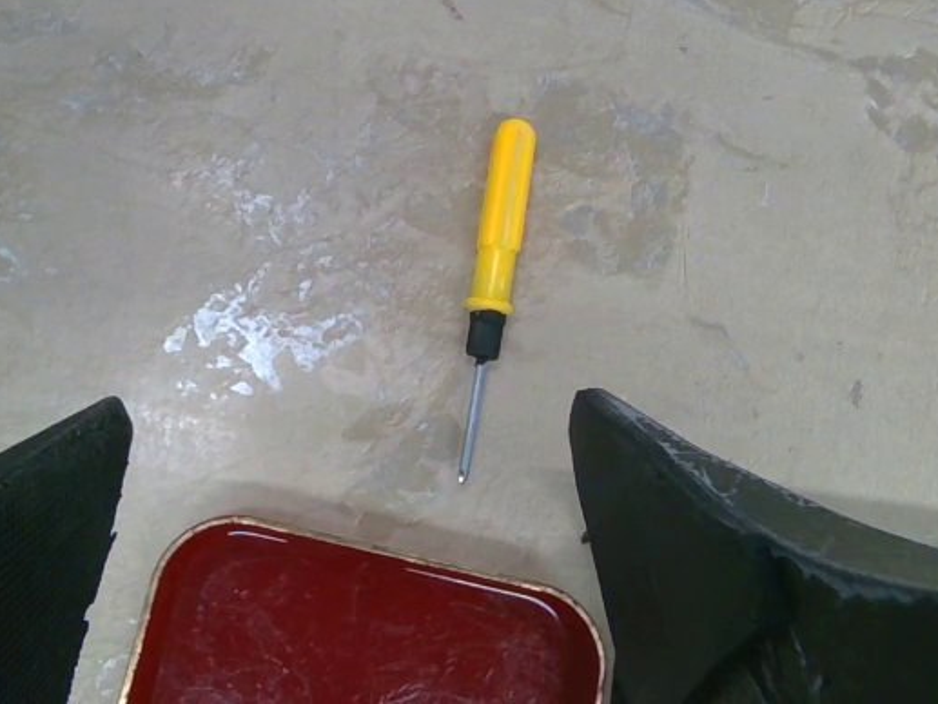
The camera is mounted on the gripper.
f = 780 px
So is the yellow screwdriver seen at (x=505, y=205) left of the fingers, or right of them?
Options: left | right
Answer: right
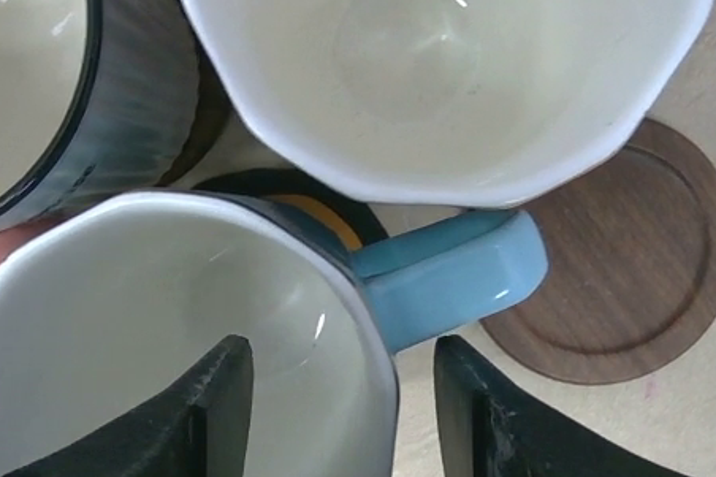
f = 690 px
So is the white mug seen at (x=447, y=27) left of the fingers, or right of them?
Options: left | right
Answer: right
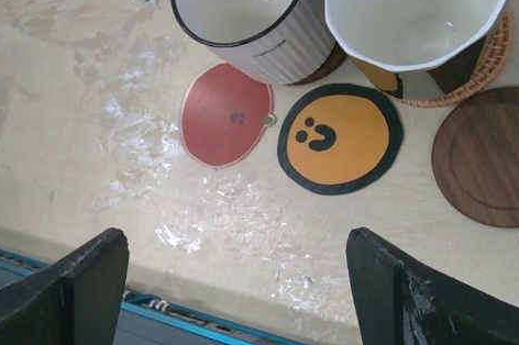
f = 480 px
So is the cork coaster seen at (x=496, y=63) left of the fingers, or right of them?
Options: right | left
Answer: right
